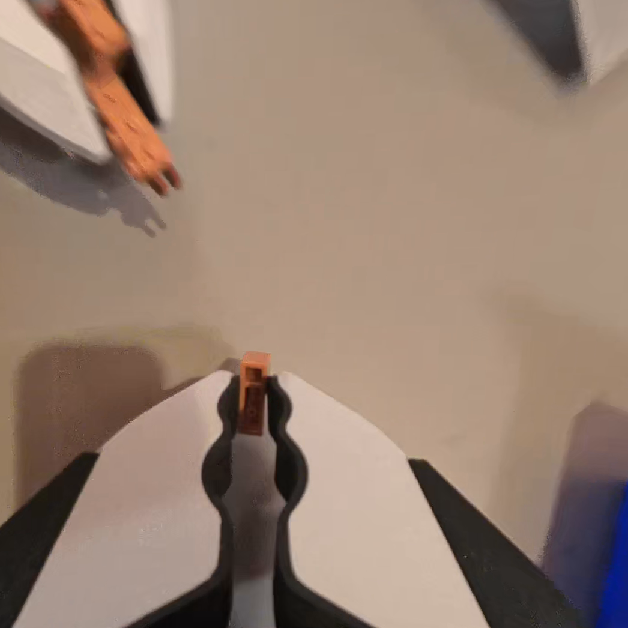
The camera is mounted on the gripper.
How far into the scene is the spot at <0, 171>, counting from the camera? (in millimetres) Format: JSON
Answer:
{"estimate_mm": 172}
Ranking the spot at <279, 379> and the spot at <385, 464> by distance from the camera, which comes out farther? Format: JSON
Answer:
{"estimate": "spot at <279, 379>"}
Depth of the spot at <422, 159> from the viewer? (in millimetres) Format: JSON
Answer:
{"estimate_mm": 215}
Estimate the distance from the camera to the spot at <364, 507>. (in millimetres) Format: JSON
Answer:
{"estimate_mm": 81}
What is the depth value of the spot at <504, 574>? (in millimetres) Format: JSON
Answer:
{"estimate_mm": 71}
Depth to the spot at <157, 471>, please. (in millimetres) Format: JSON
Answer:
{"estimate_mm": 84}
